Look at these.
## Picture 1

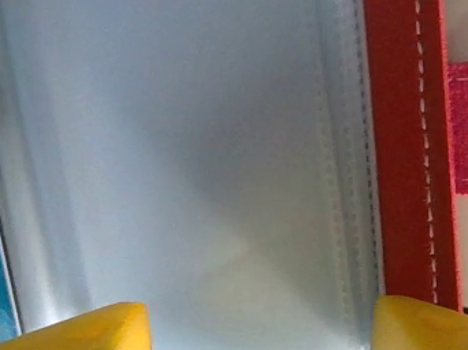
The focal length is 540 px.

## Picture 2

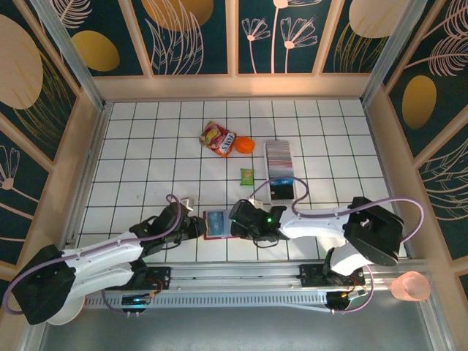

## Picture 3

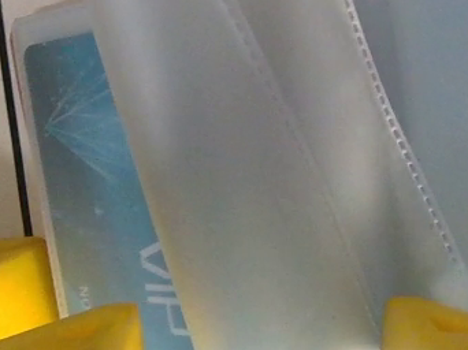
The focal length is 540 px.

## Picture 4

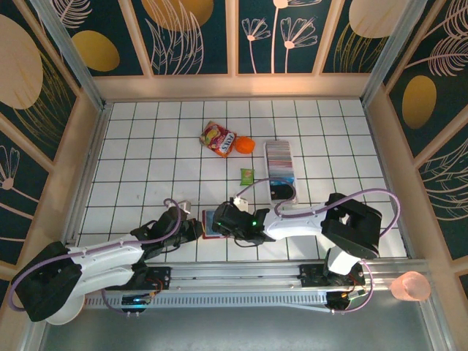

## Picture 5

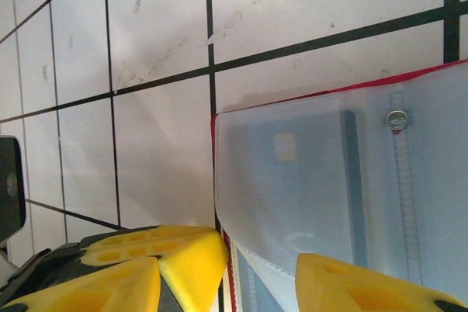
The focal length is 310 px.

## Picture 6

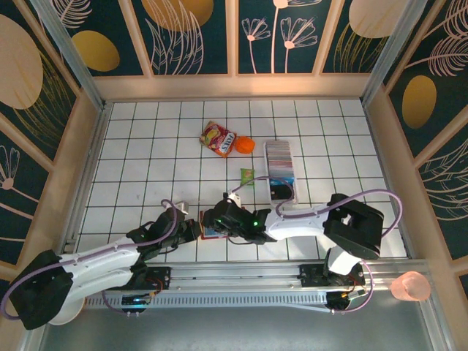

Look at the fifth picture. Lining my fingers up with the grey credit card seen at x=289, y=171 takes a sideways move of 0.025 m to the right.
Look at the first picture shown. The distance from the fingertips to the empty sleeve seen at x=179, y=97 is 0.043 m.
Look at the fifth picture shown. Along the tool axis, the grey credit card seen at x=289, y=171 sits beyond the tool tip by 0.035 m.
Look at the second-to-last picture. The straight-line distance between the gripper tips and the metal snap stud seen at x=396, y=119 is 0.073 m.
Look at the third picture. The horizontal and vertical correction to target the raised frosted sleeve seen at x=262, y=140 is 0.000 m to the right and 0.032 m up.
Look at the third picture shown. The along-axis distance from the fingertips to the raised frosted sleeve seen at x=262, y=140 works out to 0.009 m.
